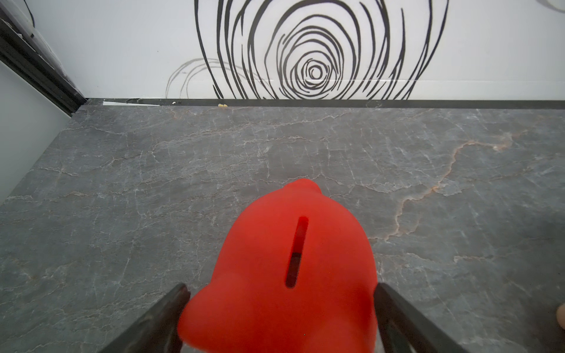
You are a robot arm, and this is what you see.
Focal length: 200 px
> How far are the fingers' ends from the red piggy bank @ (x=287, y=296) in m?
0.009 metres
